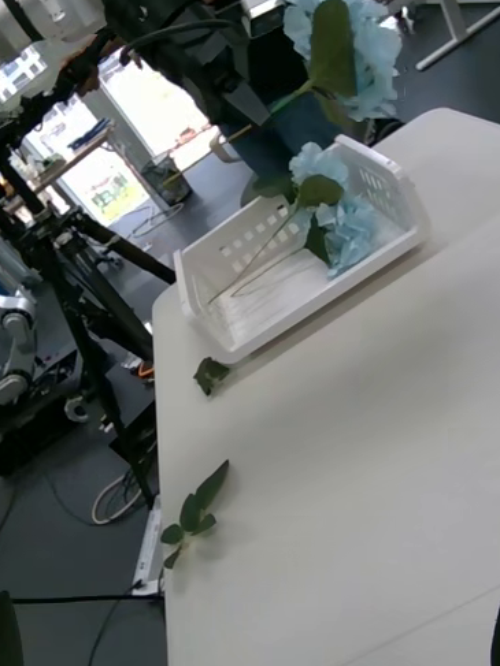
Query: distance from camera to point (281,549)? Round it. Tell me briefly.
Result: The distance from the camera to point (281,549) is 22 in.
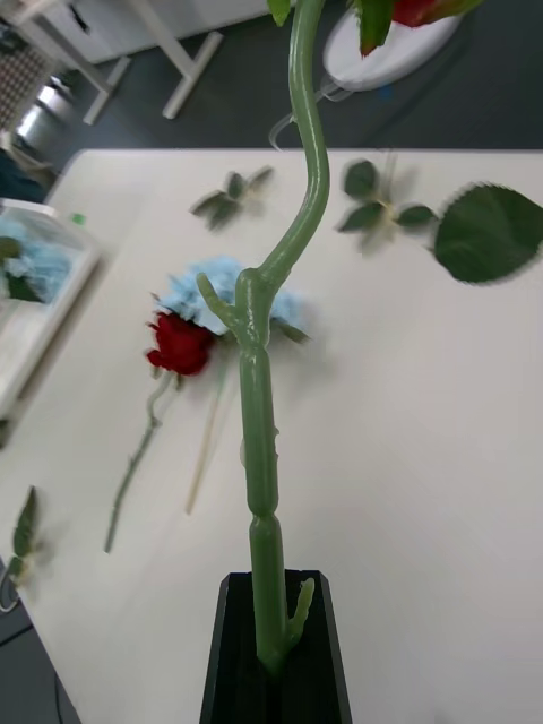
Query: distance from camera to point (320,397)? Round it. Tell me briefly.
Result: The distance from the camera to point (320,397) is 18 in.
